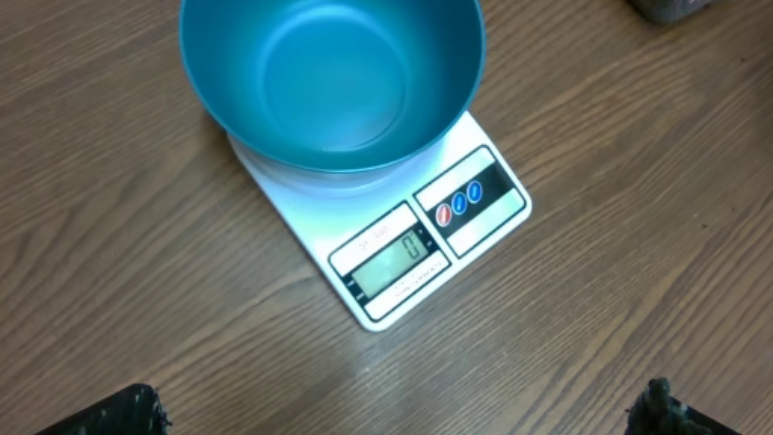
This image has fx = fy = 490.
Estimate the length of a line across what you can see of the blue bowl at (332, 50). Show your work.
Actual span: about 15.8 cm
Opposite edges: (187, 69), (482, 69)
Span in the image = 482 - 187 = 295 px
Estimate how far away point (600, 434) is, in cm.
34.4
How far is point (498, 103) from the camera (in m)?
0.386
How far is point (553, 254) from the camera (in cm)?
36.7
